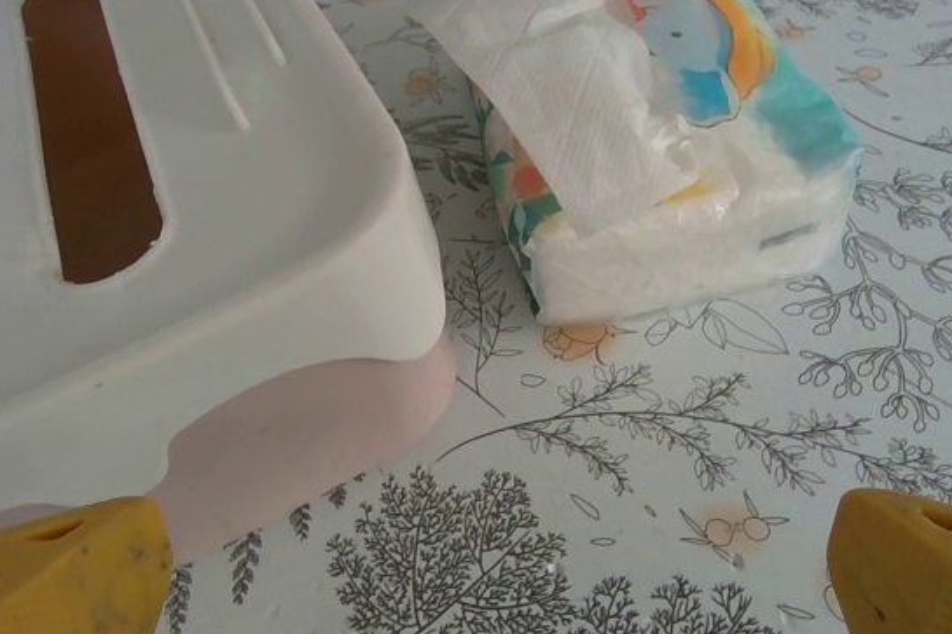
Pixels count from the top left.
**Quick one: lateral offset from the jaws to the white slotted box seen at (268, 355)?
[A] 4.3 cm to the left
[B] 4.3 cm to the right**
[A] 4.3 cm to the left

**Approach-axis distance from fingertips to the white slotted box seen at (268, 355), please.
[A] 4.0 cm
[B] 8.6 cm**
[A] 4.0 cm

